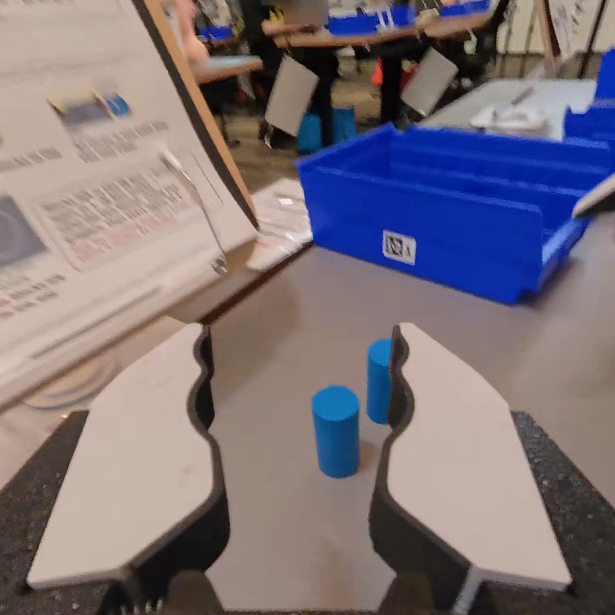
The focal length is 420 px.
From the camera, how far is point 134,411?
87 millimetres

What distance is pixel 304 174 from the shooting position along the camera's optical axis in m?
0.520

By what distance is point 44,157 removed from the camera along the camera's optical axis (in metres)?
0.267

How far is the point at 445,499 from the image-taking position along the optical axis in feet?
0.221

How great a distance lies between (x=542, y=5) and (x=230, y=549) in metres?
1.161

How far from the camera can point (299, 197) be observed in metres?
0.731

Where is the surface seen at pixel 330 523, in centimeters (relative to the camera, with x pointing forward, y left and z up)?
(24.8, -1.3, -13.7)

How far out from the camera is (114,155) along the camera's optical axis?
0.297m

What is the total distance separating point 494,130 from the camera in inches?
43.50

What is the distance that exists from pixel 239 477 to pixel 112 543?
0.238 meters

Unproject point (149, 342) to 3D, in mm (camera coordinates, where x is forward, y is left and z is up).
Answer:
(415, 159, -38)

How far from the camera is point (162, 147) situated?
323mm

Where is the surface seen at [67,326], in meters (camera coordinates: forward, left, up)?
(0.251, 0.146, -0.013)

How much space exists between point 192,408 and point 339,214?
0.451 meters

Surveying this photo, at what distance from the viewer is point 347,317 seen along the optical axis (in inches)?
17.11

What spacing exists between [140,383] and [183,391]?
0.037 ft
